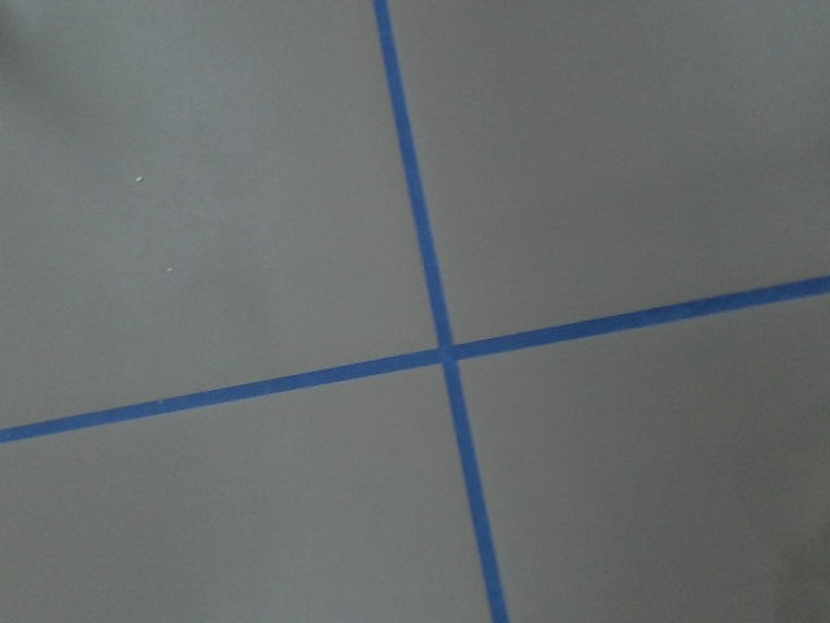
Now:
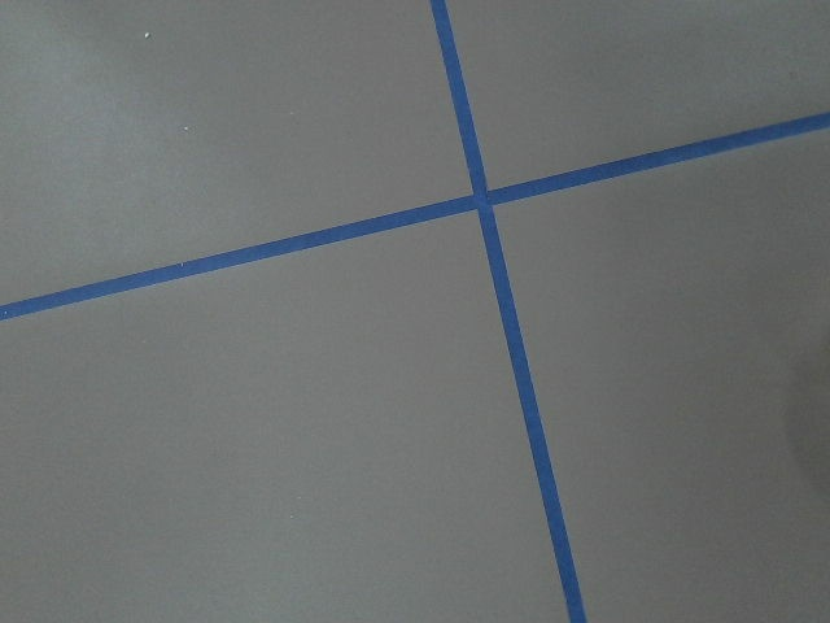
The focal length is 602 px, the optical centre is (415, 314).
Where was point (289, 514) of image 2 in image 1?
[294, 594]
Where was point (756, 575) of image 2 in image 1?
out of view
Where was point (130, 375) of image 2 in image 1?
[144, 451]
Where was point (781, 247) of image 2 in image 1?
[799, 330]
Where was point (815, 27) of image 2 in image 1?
out of view
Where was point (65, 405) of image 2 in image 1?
[84, 478]
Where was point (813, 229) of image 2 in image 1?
out of view
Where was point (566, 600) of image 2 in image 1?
out of view
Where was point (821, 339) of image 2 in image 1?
out of view
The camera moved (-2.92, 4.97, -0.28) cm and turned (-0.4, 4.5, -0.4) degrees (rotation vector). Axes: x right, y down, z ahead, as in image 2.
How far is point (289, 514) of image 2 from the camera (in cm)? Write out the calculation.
Same point in image 1: (294, 594)
Lens distortion: small
Corrected for the turn = (294, 594) rotated by (0.4, -4.5, 0.4) degrees = (242, 593)
Disparity in y = 593 - 514 = 79 px
Pixels from centre = 593 - 314 = 279 px
Depth = (focal length * move down - pixels from centre * move ahead) / disparity = (602 * 4.97 - 279 * (-0.28)) / 79 = (2991.94 - (-78.12)) / 79 = 3070.06 / 79 = 38.9 cm
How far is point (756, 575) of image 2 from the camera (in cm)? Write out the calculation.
Same point in image 1: out of view, so can't triangulate
Estimated depth: about 36.1 cm
